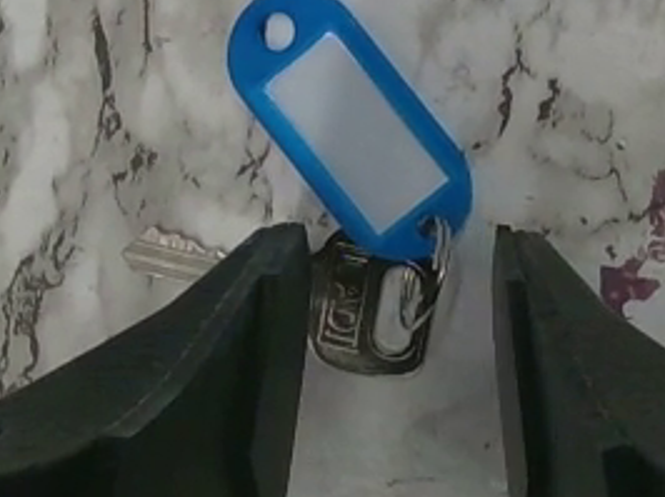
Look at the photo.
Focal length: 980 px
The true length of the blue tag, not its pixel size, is 4.6 centimeters.
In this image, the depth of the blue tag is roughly 15.8 centimeters.
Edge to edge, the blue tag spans 2.2 centimeters.
